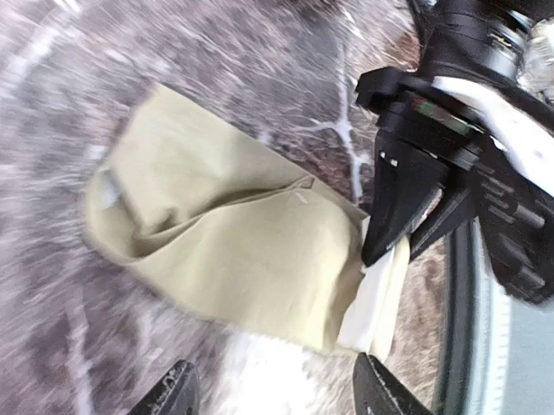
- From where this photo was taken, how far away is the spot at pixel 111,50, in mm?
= 159
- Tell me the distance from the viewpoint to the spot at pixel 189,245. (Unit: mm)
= 134
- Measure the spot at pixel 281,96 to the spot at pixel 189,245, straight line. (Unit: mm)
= 122
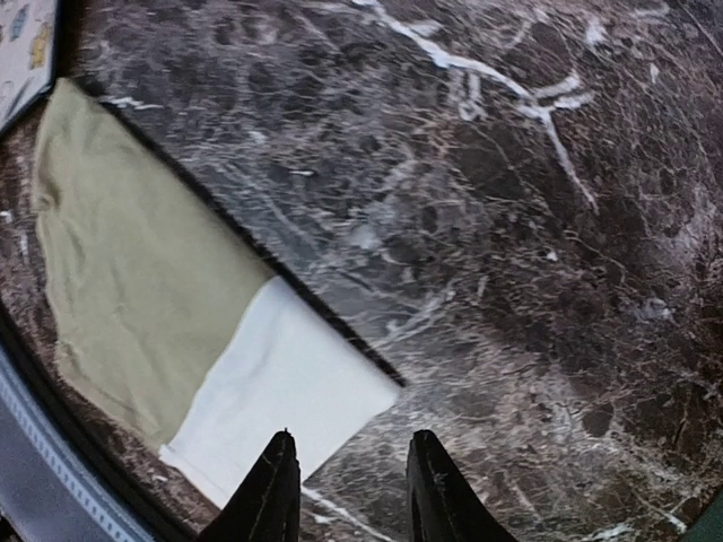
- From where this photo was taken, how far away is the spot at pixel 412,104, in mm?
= 148
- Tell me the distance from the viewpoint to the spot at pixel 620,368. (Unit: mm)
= 135
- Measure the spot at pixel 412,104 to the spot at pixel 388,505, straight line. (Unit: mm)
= 191
